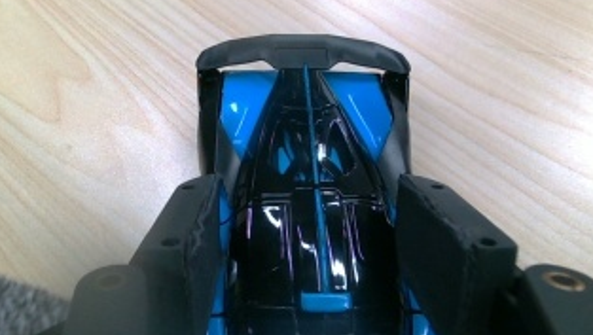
What's the z-distance of the glossy blue-and-black toy car located at 311,192 from the camera? Use a full sentence.
The glossy blue-and-black toy car located at 311,192 sits 92 mm from the camera.
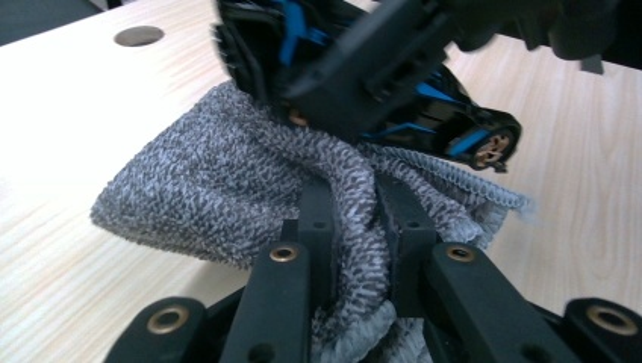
What's the z-distance of the grey knitted cloth located at 220,174 from the camera? Use a full sentence.
The grey knitted cloth located at 220,174 sits 107 mm from the camera.
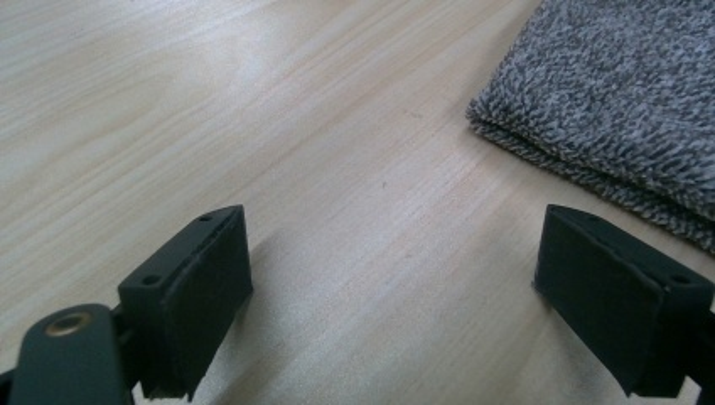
What's the z-distance of the surface at 387,102 from the camera? Use a full sentence.
The surface at 387,102 sits 137 mm from the camera.
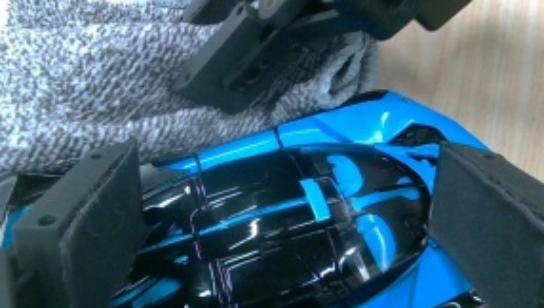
What's the z-distance of the blue toy car located at 272,236 from the camera? Use a full sentence.
The blue toy car located at 272,236 sits 95 mm from the camera.
